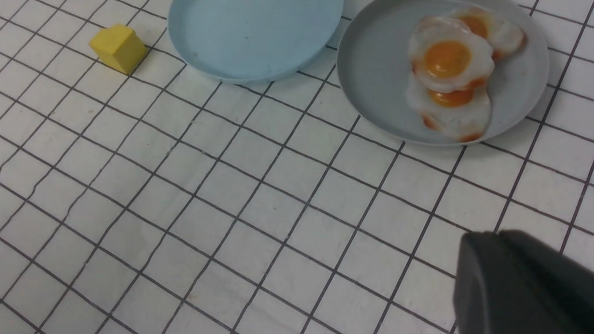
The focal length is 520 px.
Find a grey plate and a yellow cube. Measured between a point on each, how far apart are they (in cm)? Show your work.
Grey plate: at (371, 52), depth ≈ 51.5 cm
Yellow cube: at (117, 45), depth ≈ 53.1 cm
Difference across the image ≈ 25.7 cm
Depth difference = 53.1 − 51.5 = 1.6 cm
Straight-line distance = √(difference across the image² + depth difference²) = √(25.7² + 1.6²) = 25.7 cm
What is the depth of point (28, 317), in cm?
44.3
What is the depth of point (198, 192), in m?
0.475
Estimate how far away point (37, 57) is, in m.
0.589
